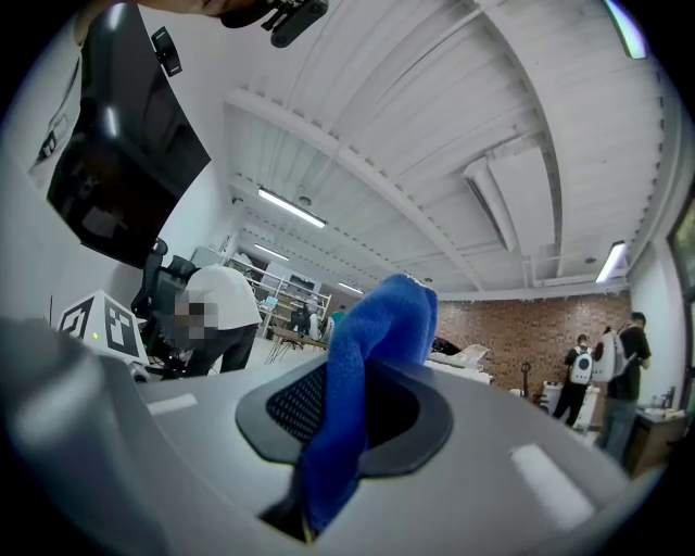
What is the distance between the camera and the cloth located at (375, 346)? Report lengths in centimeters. About 9.2 centimeters from the camera.
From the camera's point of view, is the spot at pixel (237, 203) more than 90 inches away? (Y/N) Y
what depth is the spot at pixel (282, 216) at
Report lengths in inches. 138.4 inches or so.
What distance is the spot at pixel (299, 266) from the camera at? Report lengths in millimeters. It's roughly 4663 millimeters from the lens.
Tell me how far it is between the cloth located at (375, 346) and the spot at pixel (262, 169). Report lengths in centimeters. Around 317.3 centimeters.
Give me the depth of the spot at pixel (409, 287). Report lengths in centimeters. Maybe 10.2 centimeters.
